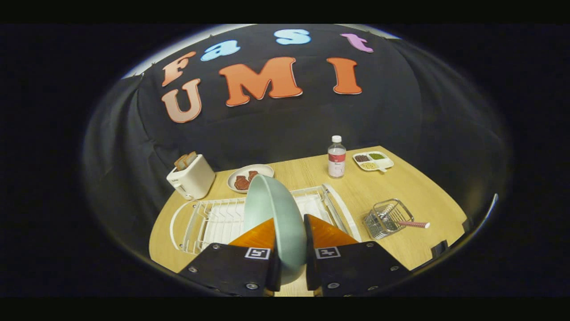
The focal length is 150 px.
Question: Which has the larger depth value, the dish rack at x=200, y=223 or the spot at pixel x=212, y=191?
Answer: When the dish rack at x=200, y=223 and the spot at pixel x=212, y=191 are compared by camera distance, the farther is the spot at pixel x=212, y=191.

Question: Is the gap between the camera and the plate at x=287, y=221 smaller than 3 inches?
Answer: no

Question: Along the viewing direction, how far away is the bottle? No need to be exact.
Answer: The bottle lies at roughly 18 inches from the camera.

